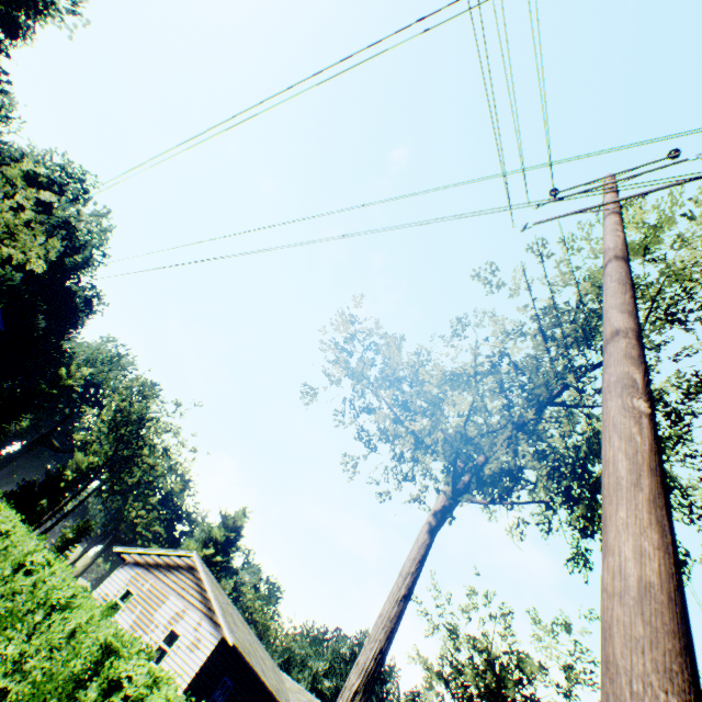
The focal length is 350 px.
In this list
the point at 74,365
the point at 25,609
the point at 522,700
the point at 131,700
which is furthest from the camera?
the point at 74,365

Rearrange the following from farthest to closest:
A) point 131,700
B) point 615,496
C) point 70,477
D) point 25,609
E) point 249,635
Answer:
point 70,477 → point 249,635 → point 25,609 → point 131,700 → point 615,496

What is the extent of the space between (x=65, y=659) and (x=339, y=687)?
229 feet

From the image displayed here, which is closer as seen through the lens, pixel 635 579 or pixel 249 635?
pixel 635 579

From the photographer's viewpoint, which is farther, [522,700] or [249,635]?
[522,700]

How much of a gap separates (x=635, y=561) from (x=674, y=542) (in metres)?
0.20

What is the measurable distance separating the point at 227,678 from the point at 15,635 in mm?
15037

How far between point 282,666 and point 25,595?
70282 millimetres

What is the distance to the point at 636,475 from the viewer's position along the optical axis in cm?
138

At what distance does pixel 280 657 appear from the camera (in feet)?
201

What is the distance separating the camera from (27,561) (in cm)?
955

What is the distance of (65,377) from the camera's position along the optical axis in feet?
226

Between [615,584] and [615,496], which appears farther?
[615,496]

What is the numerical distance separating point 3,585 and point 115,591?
15949 mm

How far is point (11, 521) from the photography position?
1127cm

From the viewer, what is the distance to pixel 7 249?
130ft

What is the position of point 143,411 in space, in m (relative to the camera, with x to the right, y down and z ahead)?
(-28.35, 8.30, 47.88)

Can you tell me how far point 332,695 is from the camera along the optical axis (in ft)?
180

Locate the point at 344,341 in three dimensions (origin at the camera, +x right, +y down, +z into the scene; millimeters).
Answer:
(-337, -521, 19625)

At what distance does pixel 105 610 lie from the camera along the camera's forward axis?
8.75m

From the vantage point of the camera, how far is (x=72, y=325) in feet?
194

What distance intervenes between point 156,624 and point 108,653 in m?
16.0

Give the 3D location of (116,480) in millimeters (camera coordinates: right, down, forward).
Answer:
(-33922, 18828, 50844)
